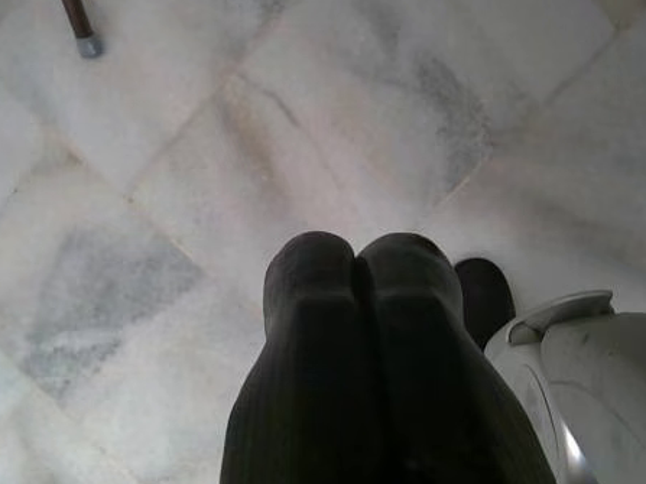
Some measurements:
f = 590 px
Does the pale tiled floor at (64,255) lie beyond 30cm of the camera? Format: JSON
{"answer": true}
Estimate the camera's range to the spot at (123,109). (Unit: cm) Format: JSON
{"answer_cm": 65.8}
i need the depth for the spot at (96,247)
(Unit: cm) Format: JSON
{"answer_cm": 66.6}
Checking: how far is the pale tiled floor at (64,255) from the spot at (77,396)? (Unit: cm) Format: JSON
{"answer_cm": 16.3}
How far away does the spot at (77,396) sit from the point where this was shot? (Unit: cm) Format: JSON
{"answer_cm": 67.3}
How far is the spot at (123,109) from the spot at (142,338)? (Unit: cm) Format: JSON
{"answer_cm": 25.8}
